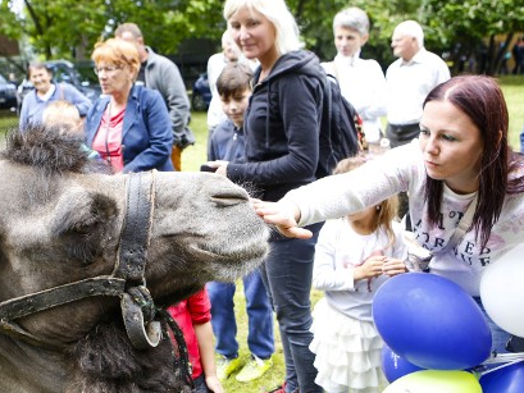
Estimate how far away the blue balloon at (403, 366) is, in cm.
291.0
